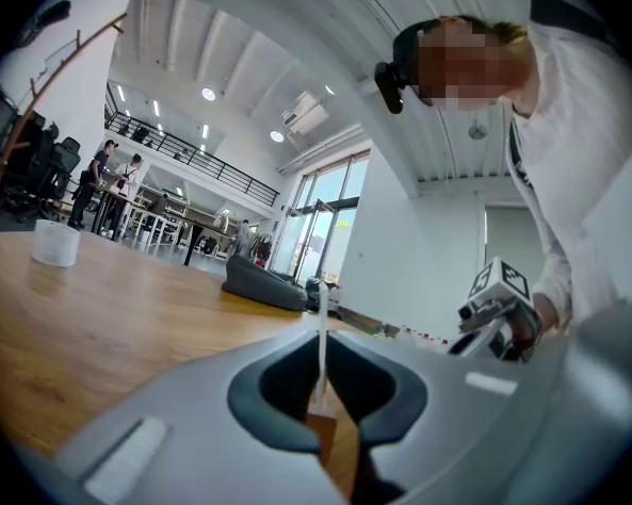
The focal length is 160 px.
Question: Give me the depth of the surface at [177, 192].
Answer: Around 498.4 cm.

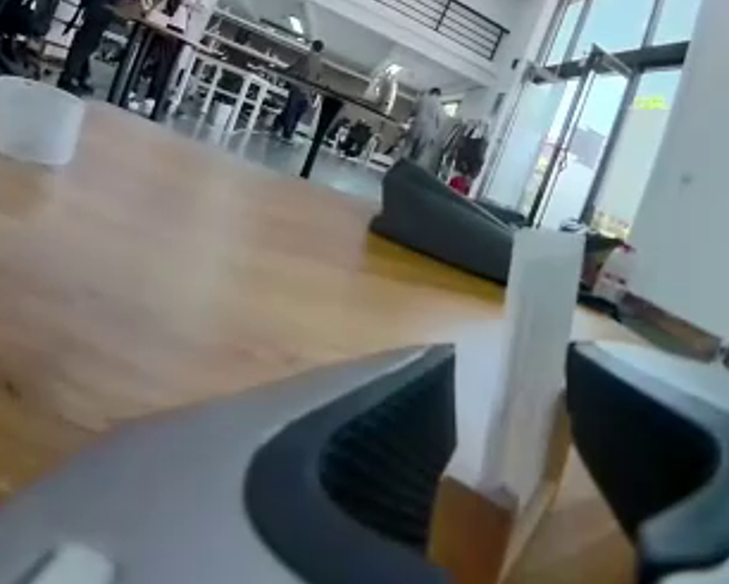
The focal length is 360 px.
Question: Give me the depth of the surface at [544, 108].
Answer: Around 406.0 cm.

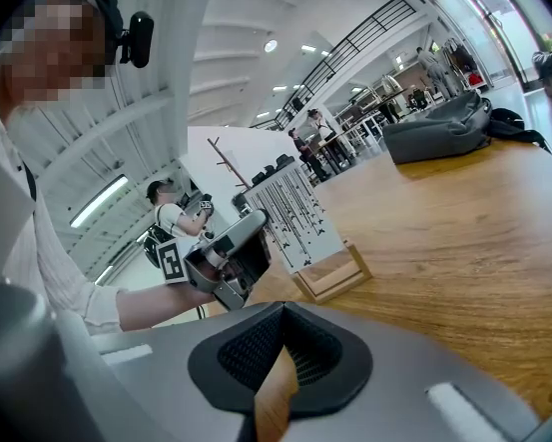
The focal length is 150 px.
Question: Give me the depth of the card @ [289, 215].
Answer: Around 20.2 cm.

